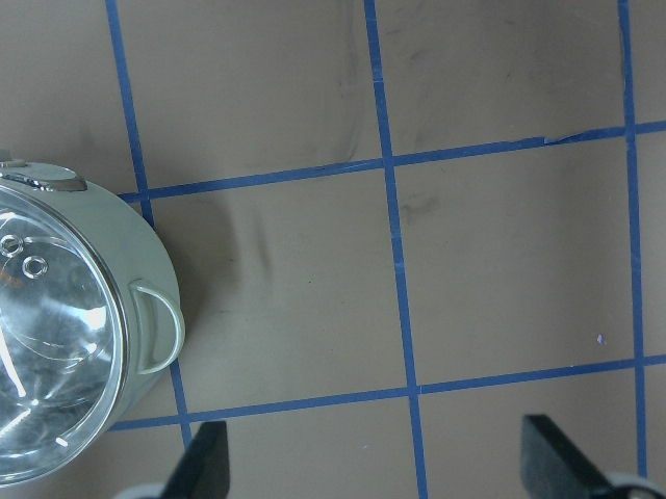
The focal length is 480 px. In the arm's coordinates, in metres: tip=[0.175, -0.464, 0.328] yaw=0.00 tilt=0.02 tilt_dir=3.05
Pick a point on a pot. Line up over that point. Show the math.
Pot: pixel (91, 317)
Where the gripper would land: (353, 277)
Gap right in the picture ≈ -0.243 m
Gap up in the picture ≈ -0.027 m
Picture right, in the arm's axes = (cos(yaw), sin(yaw)) = (cos(0.00), sin(0.00)) = (1.000, 0.000)
Picture up, in the arm's axes = (-sin(yaw), cos(yaw)) = (0.000, 1.000)
Move = gap right × picture right + gap up × picture up = -0.243 × (1.000, 0.000) + (-0.027) × (0.000, 1.000) = (-0.243, -0.027) m
Target = tip + move = (0.175, -0.464) + (-0.243, -0.027) = (-0.068, -0.491) m
Length of the move = √((-0.243)² + (-0.027)²) = 0.244 m
Lined up before the move (within 0.02 m)? 0.244 ≥ 0.02, so no
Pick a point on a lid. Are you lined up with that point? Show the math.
Lid: pixel (60, 322)
Where the gripper would land: (353, 277)
Gap right in the picture ≈ -0.270 m
Gap up in the picture ≈ -0.031 m
Picture right, in the arm's axes = (cos(yaw), sin(yaw)) = (cos(0.00), sin(0.00)) = (1.000, 0.000)
Picture up, in the arm's axes = (-sin(yaw), cos(yaw)) = (0.000, 1.000)
Move = gap right × picture right + gap up × picture up = -0.270 × (1.000, 0.000) + (-0.031) × (0.000, 1.000) = (-0.270, -0.031) m
Target = tip + move = (0.175, -0.464) + (-0.270, -0.031) = (-0.095, -0.495) m
Length of the move = √((-0.270)² + (-0.031)²) = 0.272 m
Lined up (within 0.02 m)? 0.272 ≥ 0.02, so no
